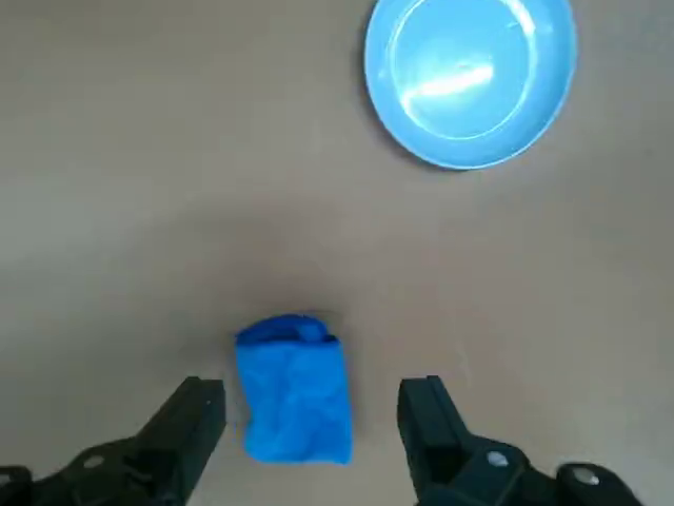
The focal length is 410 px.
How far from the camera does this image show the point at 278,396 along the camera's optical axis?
40.9 centimetres

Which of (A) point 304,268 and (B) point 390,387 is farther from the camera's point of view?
(B) point 390,387

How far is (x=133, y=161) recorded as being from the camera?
0.387 metres

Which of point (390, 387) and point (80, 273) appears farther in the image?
point (390, 387)

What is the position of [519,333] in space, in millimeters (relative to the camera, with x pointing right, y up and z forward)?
(203, -86, 458)

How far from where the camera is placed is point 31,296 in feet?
1.331

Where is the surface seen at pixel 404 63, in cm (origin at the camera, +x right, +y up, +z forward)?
(6.1, 18.4, 38.5)

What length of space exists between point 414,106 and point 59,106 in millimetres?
331

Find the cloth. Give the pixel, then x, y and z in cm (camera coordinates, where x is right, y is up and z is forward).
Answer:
(294, 389), at (-4.6, -13.3, 41.0)

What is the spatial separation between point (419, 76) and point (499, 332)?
28.5 cm

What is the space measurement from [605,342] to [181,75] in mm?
536

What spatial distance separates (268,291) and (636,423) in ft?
1.560

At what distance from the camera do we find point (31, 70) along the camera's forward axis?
0.364 m

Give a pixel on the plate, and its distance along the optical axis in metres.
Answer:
(471, 76), 0.392 metres

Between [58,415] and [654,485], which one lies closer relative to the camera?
[58,415]

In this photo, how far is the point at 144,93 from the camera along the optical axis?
37.5cm

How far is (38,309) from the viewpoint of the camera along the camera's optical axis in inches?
16.10

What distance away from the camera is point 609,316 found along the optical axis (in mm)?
463

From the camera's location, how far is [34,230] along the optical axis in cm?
39.3
